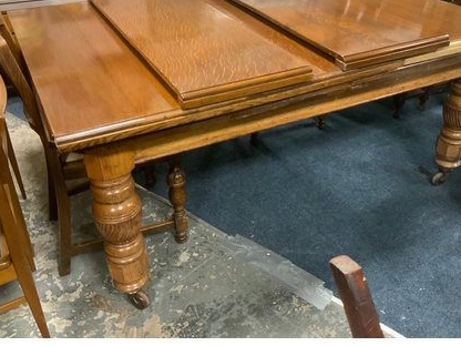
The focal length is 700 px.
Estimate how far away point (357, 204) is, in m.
3.304
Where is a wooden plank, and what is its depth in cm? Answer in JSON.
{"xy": [342, 14], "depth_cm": 290.8}
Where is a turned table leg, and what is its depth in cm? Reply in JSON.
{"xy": [119, 221], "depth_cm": 236.2}
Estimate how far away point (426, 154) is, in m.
3.706
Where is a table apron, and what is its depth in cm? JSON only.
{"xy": [292, 108], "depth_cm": 252.6}
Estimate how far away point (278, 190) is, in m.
3.408
